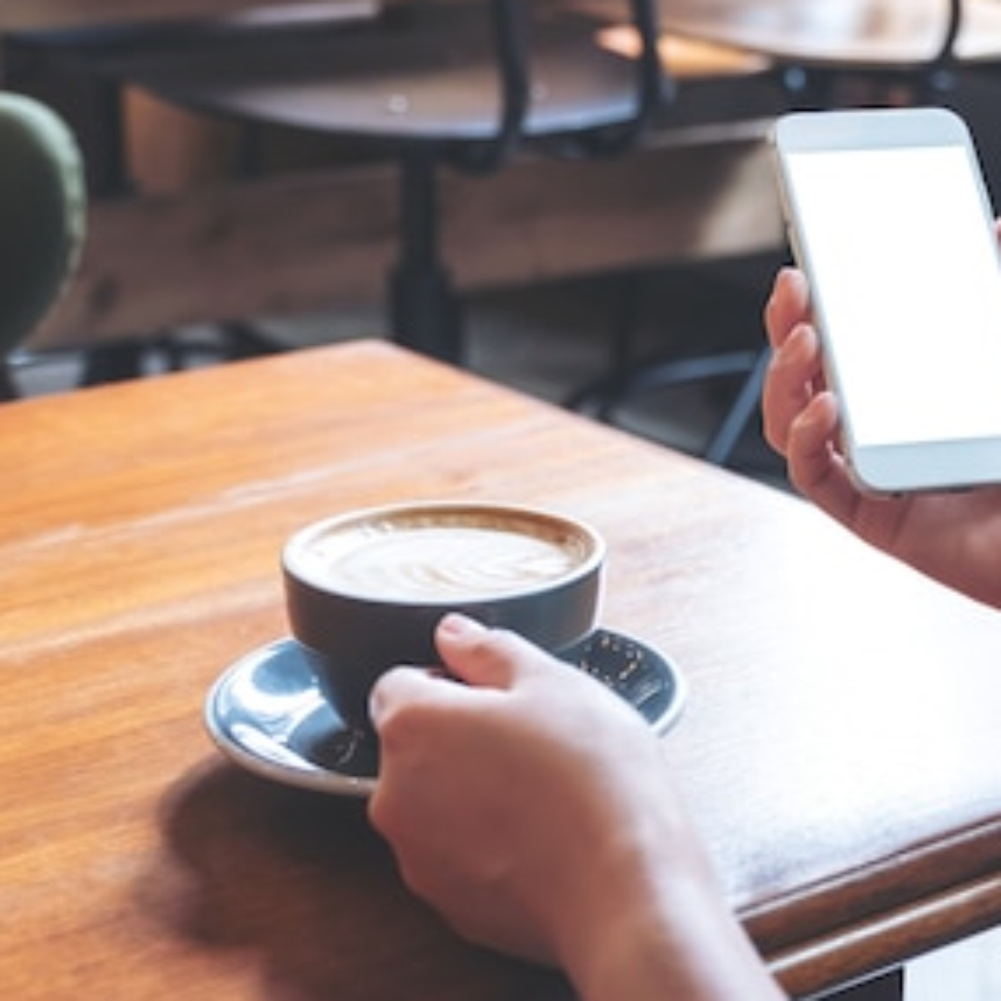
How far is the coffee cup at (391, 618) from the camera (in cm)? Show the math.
Edge pixels: (298, 643), (598, 535)
Physical size: about 9.9 cm
Size in pixels = sqrt((598 - 298)^2 + (643 - 535)^2) = 319 px
Focal length: about 2570 px
Depth = focal length * physical size / size in pixels = 2570 * 9.9 / 319 = 79.8 cm
